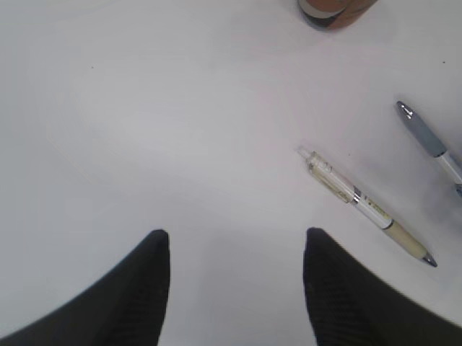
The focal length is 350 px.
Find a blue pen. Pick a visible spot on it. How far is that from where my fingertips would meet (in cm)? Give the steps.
Where the fingertips would meet: at (238, 254), depth: about 12.0 cm
Blue pen: at (429, 140), depth: about 29.3 cm
Ahead = object depth - fingertip depth = 29.3 - 12.0 = 17.3 cm
Right of the fingertips: about 15.9 cm
Down from the fingertips: about -4.9 cm
Distance = sqrt(ahead^2 + right^2 + down^2) = sqrt(17.3^2 + 15.9^2 + (-4.9)^2) = 24.0 cm
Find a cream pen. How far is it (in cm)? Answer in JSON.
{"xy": [364, 205], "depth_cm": 28.3}
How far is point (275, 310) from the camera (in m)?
0.280
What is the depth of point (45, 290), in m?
0.260
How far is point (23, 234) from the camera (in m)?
0.260
